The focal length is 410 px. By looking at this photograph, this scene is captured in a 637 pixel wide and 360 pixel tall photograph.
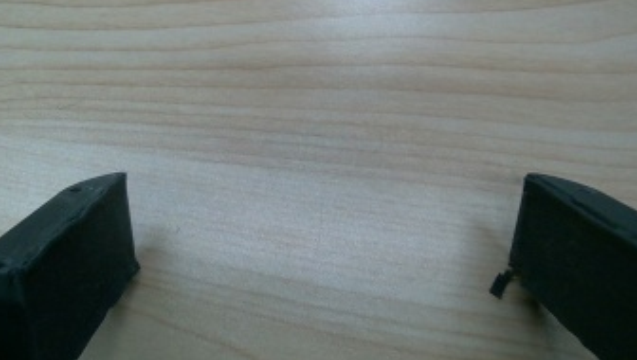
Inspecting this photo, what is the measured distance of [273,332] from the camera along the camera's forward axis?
0.092 meters

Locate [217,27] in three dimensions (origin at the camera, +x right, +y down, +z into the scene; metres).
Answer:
(-0.033, -0.049, 0.129)

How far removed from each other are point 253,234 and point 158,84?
0.180 ft

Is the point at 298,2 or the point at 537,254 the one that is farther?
the point at 298,2

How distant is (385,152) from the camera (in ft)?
0.371

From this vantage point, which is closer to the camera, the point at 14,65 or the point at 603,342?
the point at 603,342

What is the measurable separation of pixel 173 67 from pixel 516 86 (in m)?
0.103

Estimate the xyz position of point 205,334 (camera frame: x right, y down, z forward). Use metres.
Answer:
(-0.025, 0.034, 0.091)

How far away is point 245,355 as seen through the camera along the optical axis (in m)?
0.090

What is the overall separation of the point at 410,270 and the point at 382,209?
0.053 feet

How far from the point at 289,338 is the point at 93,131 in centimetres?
7.6

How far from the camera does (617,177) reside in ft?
0.375

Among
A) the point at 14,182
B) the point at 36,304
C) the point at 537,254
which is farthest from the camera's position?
the point at 14,182

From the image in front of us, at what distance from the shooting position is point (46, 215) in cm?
6.4

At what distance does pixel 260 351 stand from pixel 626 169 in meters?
0.106

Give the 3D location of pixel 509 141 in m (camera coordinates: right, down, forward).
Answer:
(0.052, -0.011, 0.117)

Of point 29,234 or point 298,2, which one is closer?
point 29,234

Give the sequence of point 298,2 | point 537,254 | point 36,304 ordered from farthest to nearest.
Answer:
point 298,2 > point 537,254 > point 36,304

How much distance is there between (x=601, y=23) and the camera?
139 mm

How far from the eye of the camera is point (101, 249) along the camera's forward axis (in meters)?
0.070

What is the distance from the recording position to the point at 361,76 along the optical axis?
123 millimetres

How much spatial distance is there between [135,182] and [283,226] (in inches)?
1.60

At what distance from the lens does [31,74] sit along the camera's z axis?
0.383 ft
